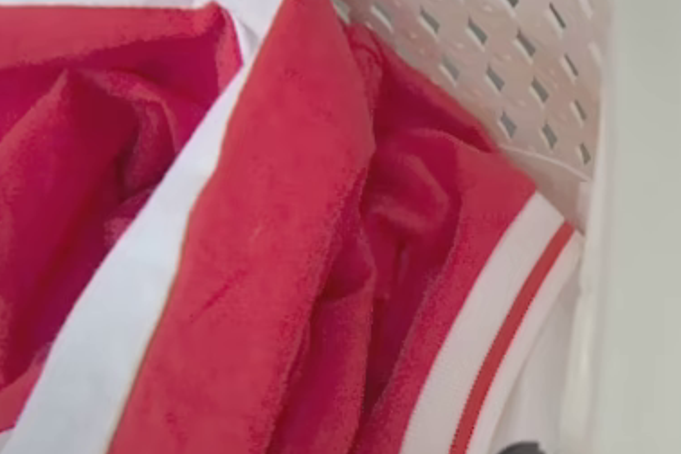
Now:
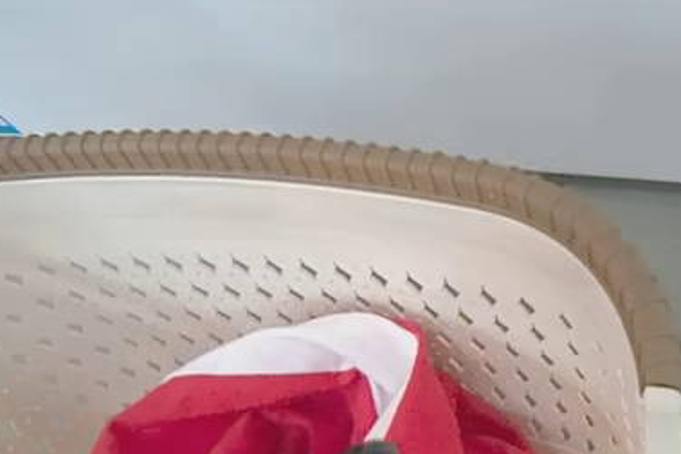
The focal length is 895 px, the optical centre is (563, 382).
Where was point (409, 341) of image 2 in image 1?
moved
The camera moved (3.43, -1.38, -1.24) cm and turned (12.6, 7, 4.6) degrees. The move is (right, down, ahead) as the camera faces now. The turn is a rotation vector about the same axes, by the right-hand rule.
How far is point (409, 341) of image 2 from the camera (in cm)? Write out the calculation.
Same point in image 1: it moved, so can't triangulate
Depth by eye ≈ 25.6 cm
